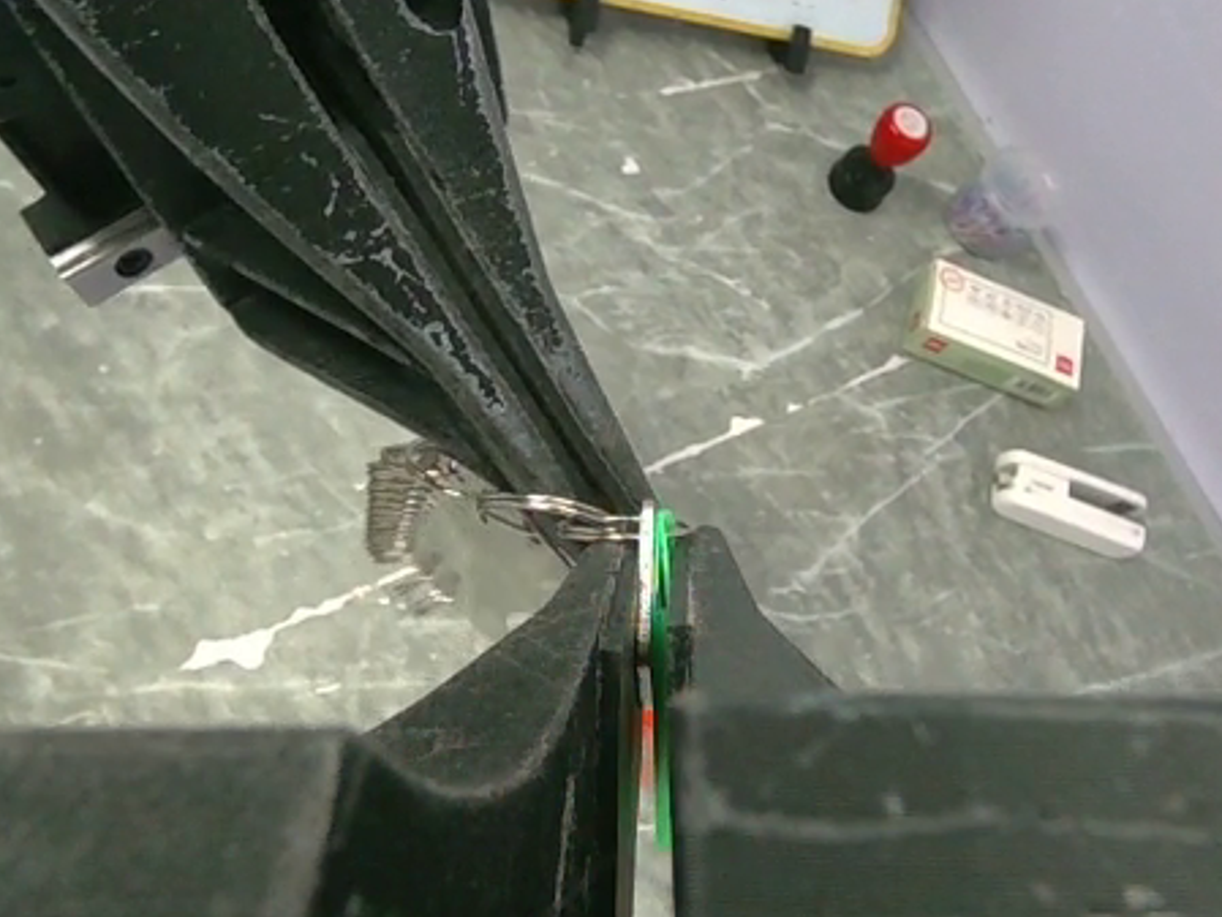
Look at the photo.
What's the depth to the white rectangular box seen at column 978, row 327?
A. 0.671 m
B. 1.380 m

A

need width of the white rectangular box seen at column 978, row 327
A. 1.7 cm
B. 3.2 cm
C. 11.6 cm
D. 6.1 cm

D

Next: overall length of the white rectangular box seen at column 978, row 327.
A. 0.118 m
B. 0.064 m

A

